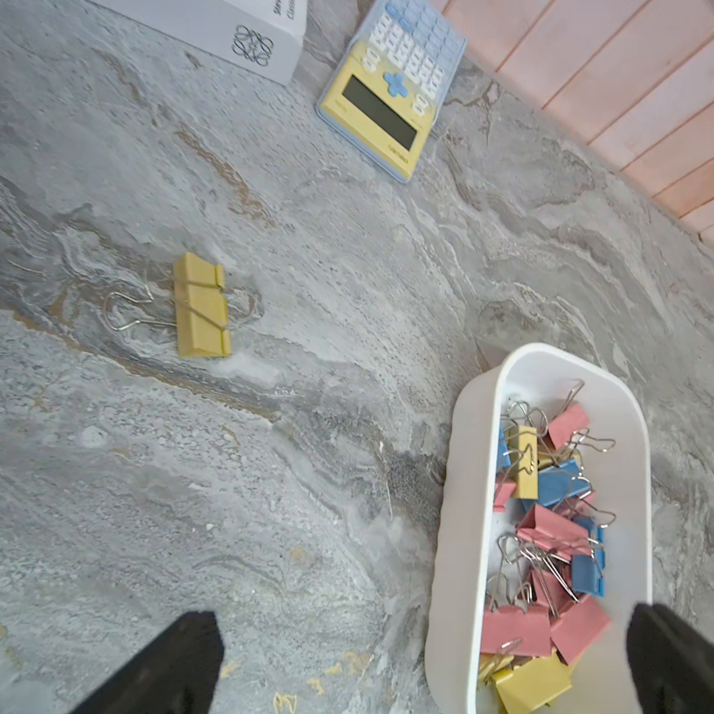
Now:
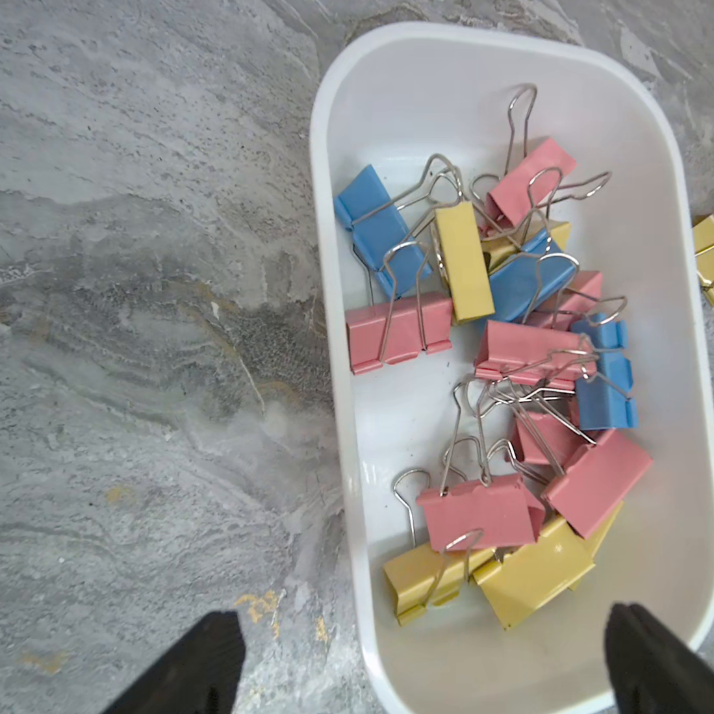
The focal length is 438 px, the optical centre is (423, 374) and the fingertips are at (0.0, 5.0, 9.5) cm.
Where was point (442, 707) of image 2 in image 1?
out of view
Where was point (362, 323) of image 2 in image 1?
[494, 487]
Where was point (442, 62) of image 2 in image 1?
[550, 361]
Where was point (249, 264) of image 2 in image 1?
[405, 424]
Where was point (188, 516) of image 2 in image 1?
[332, 582]
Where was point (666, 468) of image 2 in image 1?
[617, 630]
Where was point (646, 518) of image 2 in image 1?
[598, 663]
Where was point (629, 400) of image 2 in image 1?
[602, 578]
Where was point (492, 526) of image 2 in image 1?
[522, 639]
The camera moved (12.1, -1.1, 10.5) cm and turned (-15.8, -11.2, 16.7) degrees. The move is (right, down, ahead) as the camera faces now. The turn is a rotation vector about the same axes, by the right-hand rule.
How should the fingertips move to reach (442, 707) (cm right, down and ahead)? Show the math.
Match in image 1: out of view, so can't triangulate
Depth by eye ≈ 15.9 cm
Right of the camera ≈ 0.7 cm
Down from the camera ≈ 11.3 cm
From the fingertips = (right, down, depth) - fingertips = (0.7, 11.3, 15.9) - (0.0, 5.0, 9.5) = (0.7, 6.3, 6.4) cm
Would the fingertips close on that exact spot? no
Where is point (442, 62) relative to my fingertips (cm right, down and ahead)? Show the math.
Match in image 1: (550, 361)
Lens distortion: small
Without the rotation = (550, 361) rotated by (15.8, 11.2, -16.7) degrees = (631, 175)
Parallax in x = 631 - 442 = 189 px
Pixels from centre = 631 - 423 = 208 px
Depth = (focal length · move right - pixels from centre · move ahead) / parallax = (438 · 12.1 - 208 · 10.5) / 189 = (5299.8 - 2184) / 189 = 3115.8 / 189 = 16.5 cm
Right of the camera ≈ 0.7 cm
Down from the camera ≈ -11.1 cm
From the fingertips = (right, down, depth) - fingertips = (0.7, -11.1, 16.5) - (0.0, 5.0, 9.5) = (0.7, -16.1, 7.0) cm
Would the fingertips close on that exact spot? no
